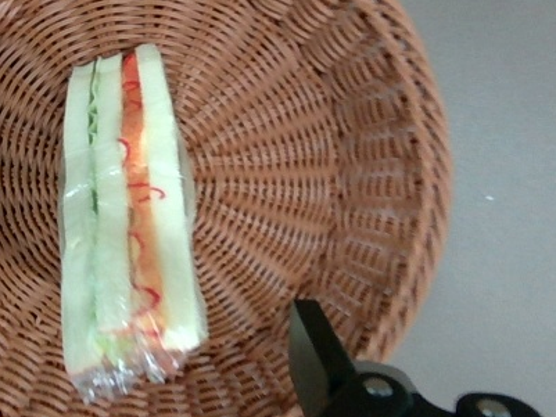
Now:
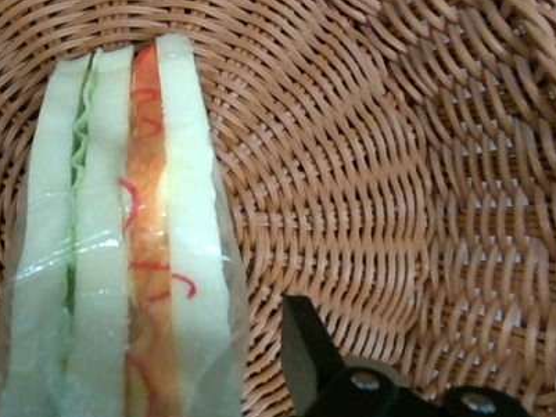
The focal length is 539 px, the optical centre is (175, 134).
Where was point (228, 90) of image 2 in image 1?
[187, 76]
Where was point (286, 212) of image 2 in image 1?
[233, 155]
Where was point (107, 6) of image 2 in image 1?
[102, 26]
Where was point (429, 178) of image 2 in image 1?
[335, 124]
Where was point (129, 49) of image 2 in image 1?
[119, 55]
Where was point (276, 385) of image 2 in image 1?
[240, 273]
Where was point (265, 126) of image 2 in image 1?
[214, 98]
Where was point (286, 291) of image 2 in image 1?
[238, 208]
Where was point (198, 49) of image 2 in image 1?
[165, 50]
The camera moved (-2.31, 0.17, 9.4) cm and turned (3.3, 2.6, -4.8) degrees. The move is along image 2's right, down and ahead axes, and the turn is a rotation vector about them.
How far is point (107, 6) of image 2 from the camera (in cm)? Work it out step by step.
Same point in image 1: (102, 26)
Lens distortion: small
Without the rotation = (102, 26) rotated by (-3.3, -2.6, 4.8) degrees = (86, 51)
Disparity in y = 51 − 6 = 45 px
Pixels from centre = 51 − 134 = -83 px
Depth = (focal length × move down − pixels from centre × move ahead) ÷ disparity = (539 × 0.17 − (-83) × 9.4) ÷ 45 = (91.63 − (-780.2)) ÷ 45 = 871.83 ÷ 45 = 19.4 cm
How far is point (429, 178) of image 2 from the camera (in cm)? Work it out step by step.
Same point in image 1: (335, 124)
Lens distortion: small
Without the rotation = (335, 124) rotated by (-3.3, -2.6, 4.8) degrees = (308, 167)
Disparity in x = 308 − 429 = -121 px
Pixels from centre = 308 − 175 = 133 px
Depth = (focal length × move right − pixels from centre × move ahead) ÷ disparity = (539 × (-2.31) − 133 × 9.4) ÷ (-121) = (-1245.09 − 1250.2) ÷ (-121) = -2495.29 ÷ (-121) = 20.6 cm
